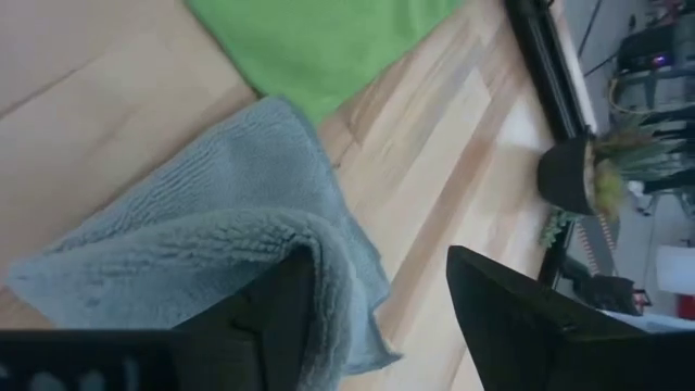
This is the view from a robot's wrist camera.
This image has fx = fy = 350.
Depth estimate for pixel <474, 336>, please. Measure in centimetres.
Around 9.1 centimetres
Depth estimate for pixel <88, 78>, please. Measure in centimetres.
Around 14.6 centimetres
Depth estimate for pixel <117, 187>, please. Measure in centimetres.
Around 15.3 centimetres
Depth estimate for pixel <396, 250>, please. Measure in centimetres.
Around 27.2 centimetres
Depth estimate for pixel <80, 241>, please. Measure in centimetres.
Around 13.6 centimetres
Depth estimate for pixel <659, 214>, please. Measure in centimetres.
Around 410.5 centimetres
